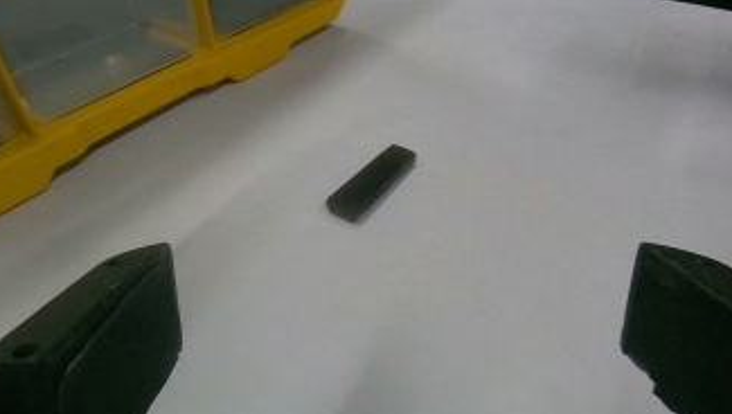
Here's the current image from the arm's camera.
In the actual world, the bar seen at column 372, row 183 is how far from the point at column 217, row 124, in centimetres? That's roughly 11.0 cm.
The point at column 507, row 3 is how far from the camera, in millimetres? 471 mm, roughly.
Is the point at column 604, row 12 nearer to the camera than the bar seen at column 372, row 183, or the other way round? The bar seen at column 372, row 183 is closer.
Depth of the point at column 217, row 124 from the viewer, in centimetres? That's 29.6 cm.
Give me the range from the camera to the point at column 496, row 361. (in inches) Its depth is about 7.3 in.
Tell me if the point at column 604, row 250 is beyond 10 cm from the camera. yep
